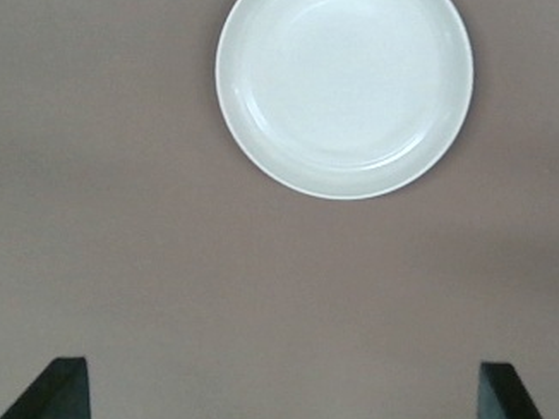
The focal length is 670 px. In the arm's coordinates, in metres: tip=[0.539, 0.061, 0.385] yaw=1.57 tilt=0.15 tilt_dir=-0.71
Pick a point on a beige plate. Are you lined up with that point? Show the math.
Beige plate: at (345, 72)
Going straight down, the gripper lands at: (361, 100)
Gap right in the image ≈ -0.013 m
Gap up in the image ≈ 0.023 m
Image right, in the arm's axes = (cos(yaw), sin(yaw)) = (cos(1.57), sin(1.57)) = (0.001, 1.000)
Image up, in the arm's axes = (-sin(yaw), cos(yaw)) = (-1.000, 0.001)
Move = gap right · image right + gap up · image up = -0.013 · (0.001, 1.000) + 0.023 · (-1.000, 0.001) = (-0.023, -0.013) m
Goal = tip + move = (0.539, 0.061) + (-0.023, -0.013) = (0.516, 0.048) m
Length of the move = √((-0.023)² + (-0.013)²) = 0.026 m
Lined up (within 0.02 m)? 0.026 ≥ 0.02, so no
